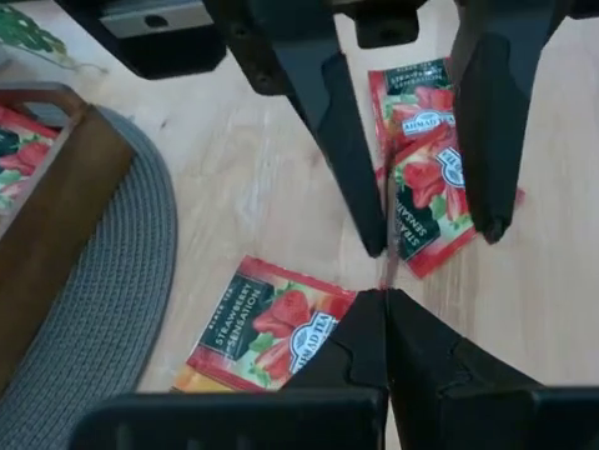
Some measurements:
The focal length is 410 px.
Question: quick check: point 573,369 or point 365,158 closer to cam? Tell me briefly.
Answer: Point 365,158 is closer to the camera.

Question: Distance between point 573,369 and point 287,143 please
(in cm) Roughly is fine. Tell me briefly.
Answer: Best guess: 21 cm.

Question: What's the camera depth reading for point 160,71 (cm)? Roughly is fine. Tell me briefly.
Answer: It's 15 cm away.

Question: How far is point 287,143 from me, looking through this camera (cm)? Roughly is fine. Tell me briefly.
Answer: That's 27 cm.

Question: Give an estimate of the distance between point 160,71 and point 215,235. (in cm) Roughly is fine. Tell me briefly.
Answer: Around 12 cm.

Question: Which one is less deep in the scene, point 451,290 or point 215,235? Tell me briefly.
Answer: Point 451,290 is the nearer one.

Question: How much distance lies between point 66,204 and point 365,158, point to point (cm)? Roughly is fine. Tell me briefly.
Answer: I'd say 22 cm.

